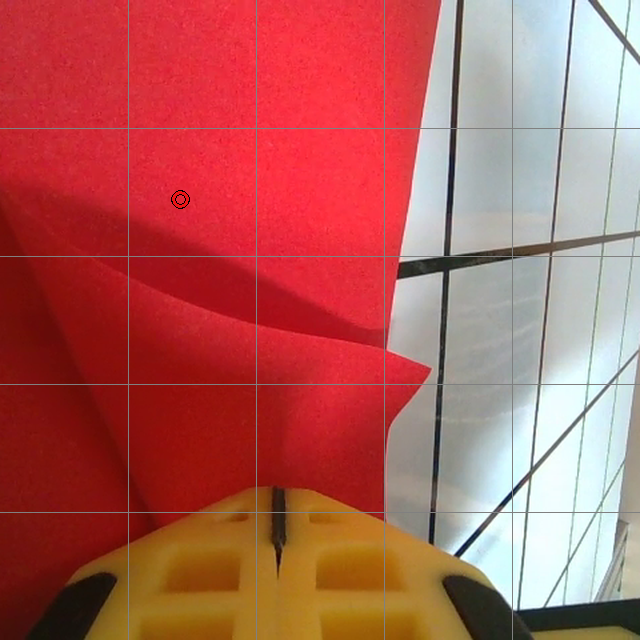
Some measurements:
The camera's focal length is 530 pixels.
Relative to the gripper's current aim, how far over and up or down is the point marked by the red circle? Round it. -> left by 1 inch, up by 2 inches
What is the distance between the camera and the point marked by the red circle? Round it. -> 3 inches
